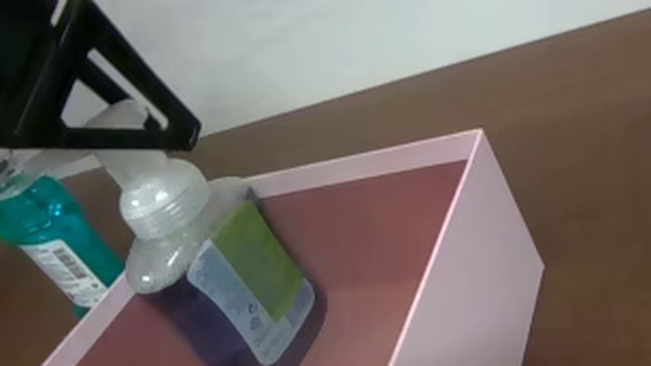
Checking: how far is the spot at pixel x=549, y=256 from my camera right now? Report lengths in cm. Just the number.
36.7

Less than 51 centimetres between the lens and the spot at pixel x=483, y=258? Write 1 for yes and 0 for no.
1

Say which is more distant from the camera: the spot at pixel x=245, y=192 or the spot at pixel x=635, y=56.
spot at pixel x=635, y=56

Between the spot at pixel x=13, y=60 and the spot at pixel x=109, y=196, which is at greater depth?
spot at pixel x=109, y=196

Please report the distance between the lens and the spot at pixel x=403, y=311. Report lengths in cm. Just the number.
39.3

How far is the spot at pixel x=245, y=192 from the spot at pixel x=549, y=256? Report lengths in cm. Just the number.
17.1

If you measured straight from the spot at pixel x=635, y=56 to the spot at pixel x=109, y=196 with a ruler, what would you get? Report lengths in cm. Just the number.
57.0

